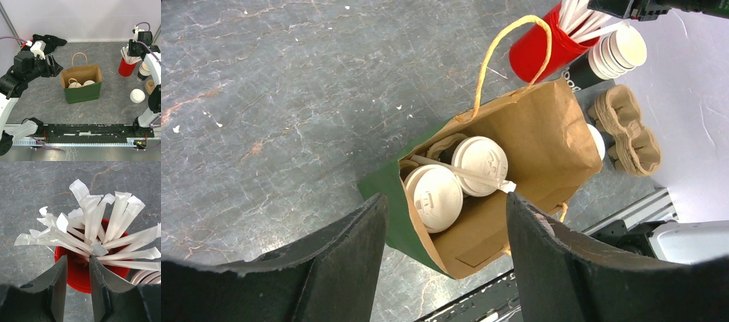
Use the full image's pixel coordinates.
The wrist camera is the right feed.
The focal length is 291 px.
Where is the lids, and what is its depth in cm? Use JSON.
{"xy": [436, 198], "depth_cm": 36.9}
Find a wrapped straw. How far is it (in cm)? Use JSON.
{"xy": [463, 173], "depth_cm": 40.8}
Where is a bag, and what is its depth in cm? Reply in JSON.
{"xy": [536, 135], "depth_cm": 37.8}
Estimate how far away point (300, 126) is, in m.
0.453
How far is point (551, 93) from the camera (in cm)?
33.2
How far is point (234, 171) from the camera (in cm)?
40.8
